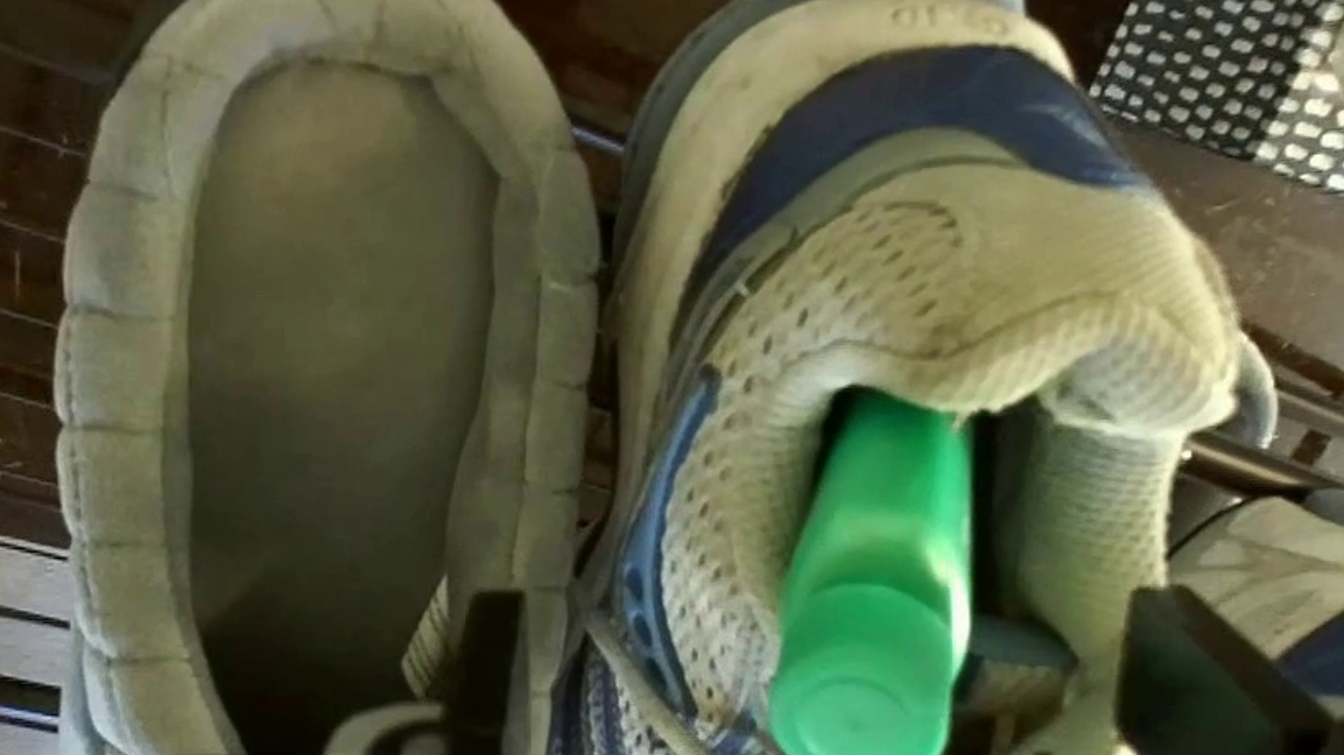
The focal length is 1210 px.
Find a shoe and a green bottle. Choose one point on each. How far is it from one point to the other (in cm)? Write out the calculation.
Shoe: at (900, 237), depth ≈ 15.8 cm
Green bottle: at (879, 569), depth ≈ 15.7 cm
Offset in the image plane ≈ 4.4 cm
Depth offset = 15.8 − 15.7 = 0.1 cm
Distance = √(offset in the image plane² + depth offset²) = √(4.4² + 0.1²) = 4.4 cm
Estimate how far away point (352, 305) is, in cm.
21.3
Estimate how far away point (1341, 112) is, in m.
0.465
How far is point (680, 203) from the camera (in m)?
0.211
